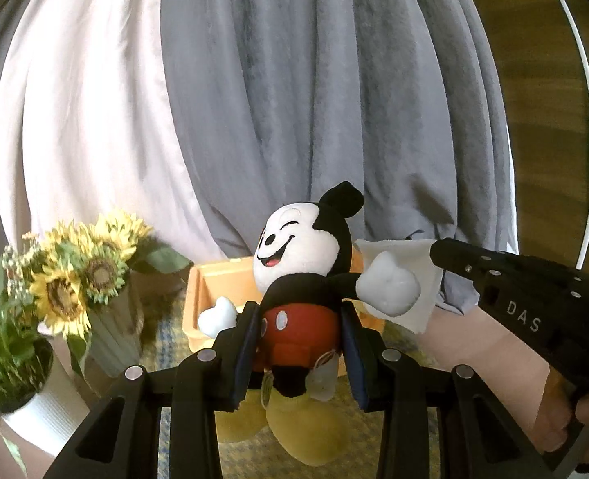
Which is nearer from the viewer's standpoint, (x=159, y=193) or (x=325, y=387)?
(x=325, y=387)

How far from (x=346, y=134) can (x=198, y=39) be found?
31.1cm

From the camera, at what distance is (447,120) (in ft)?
1.218

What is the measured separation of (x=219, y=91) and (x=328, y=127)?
0.627ft

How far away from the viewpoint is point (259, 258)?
0.130 m

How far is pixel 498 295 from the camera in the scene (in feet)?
0.264

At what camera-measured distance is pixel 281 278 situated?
11.3 cm

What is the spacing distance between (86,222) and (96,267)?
19.5cm

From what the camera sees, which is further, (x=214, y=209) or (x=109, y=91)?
(x=214, y=209)

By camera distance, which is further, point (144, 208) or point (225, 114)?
point (144, 208)

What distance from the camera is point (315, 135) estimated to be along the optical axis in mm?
411

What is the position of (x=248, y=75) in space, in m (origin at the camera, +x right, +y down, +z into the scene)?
(-0.079, -0.276, 0.355)

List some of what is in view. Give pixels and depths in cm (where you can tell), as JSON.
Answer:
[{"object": "mouse plush", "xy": [297, 248], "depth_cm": 11.6}, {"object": "potted plant", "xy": [3, 354]}]

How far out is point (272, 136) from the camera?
0.395 metres

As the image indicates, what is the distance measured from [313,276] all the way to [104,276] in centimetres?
26.6

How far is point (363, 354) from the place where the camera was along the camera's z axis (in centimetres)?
7.4

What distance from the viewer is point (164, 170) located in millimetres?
420

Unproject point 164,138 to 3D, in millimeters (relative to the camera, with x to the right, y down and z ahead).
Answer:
(-250, -194, 409)
